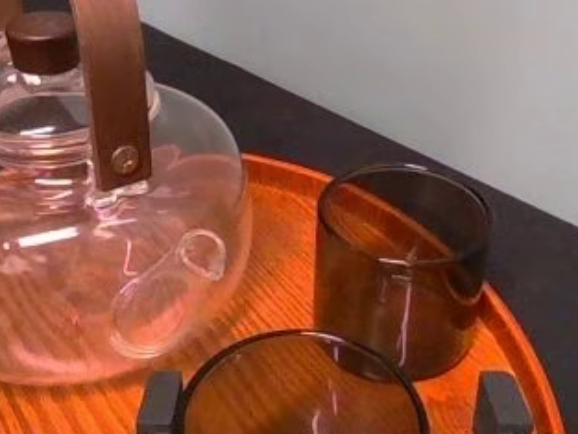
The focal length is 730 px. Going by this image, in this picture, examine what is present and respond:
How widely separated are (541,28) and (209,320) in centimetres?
22.5

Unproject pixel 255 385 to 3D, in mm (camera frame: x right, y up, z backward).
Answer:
(-9, -45, -197)

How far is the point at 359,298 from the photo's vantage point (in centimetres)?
27.2

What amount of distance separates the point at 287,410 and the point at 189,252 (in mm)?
76

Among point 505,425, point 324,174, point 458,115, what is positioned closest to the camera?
point 505,425

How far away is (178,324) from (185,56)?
1.156 ft

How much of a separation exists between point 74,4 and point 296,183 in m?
0.199

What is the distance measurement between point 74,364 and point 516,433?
16.1 cm

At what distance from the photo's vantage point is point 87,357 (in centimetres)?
26.0

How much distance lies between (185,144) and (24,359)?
96mm

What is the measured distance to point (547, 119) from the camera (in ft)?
1.251

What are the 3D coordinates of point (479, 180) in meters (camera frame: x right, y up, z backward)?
(0.111, 0.022, -0.423)

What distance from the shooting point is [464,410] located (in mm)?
272

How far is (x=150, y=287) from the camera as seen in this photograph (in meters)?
0.252

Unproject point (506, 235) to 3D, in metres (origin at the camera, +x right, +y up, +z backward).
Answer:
(0.113, -0.009, -0.376)

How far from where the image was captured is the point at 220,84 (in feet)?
1.726

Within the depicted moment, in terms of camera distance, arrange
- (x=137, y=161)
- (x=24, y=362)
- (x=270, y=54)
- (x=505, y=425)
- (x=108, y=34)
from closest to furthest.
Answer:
1. (x=505, y=425)
2. (x=108, y=34)
3. (x=137, y=161)
4. (x=24, y=362)
5. (x=270, y=54)

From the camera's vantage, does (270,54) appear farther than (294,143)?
Yes

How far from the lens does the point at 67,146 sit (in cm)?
24.9

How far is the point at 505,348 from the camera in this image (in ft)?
0.954

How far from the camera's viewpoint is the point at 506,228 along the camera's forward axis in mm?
381

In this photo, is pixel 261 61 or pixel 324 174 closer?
pixel 324 174

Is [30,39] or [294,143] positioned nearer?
[30,39]
